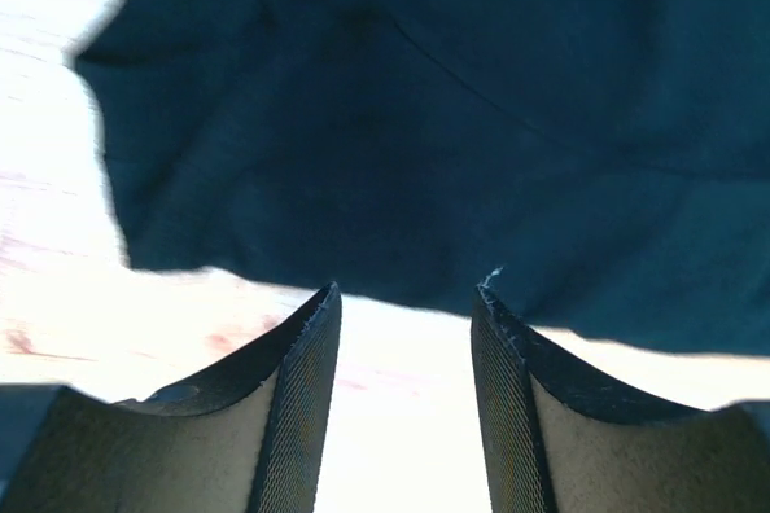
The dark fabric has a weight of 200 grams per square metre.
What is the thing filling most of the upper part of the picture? A dark piece of fabric
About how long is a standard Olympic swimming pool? 50 metres
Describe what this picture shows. A dark blue-black piece of fabric lies across a pale, brightly lit surface with faint reddish-brown marks. Two gripper fingers with ridged inner faces reach in from the bottom, with their tips at the near edge of the fabric.
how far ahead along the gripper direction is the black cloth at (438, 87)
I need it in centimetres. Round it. Ignoring sideways offset, the black cloth at (438, 87) is ahead of the fingertips along the gripper's pointing direction by 6 centimeters.
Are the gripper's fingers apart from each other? Yes, there is an open gap between them.
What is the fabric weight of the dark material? 200 grams per square metre
